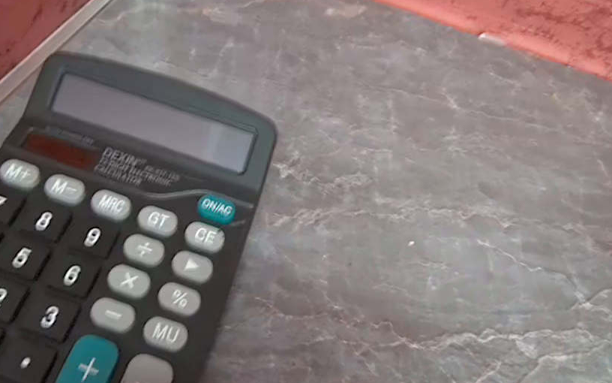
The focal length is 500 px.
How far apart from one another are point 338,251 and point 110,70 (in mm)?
139

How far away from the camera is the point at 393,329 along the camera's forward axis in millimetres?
234

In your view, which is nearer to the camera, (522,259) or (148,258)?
(148,258)

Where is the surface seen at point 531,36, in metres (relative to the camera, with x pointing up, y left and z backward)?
(0.120, -0.185, -0.431)

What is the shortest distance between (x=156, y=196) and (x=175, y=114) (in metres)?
0.040

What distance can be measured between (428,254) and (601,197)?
132mm

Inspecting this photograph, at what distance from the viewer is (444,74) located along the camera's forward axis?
0.369 metres

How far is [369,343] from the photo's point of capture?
8.96 inches

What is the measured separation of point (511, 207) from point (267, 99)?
0.514ft

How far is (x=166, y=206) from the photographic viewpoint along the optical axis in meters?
0.220

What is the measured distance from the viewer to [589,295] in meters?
0.270

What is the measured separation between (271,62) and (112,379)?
22.1 centimetres

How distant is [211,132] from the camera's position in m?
0.238

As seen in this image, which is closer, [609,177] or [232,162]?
[232,162]

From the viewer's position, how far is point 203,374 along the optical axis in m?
0.204

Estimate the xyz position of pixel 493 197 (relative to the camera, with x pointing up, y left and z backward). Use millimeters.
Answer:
(-3, -108, -302)

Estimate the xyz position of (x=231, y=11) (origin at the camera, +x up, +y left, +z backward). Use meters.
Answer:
(0.122, 0.055, -0.367)

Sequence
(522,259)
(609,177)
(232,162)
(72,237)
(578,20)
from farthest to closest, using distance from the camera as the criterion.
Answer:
1. (578,20)
2. (609,177)
3. (522,259)
4. (232,162)
5. (72,237)

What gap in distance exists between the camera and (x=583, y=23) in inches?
16.25

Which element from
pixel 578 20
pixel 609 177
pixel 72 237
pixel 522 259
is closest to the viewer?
pixel 72 237

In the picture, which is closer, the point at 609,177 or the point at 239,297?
the point at 239,297

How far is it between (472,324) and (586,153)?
0.166 metres

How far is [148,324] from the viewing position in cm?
19.1
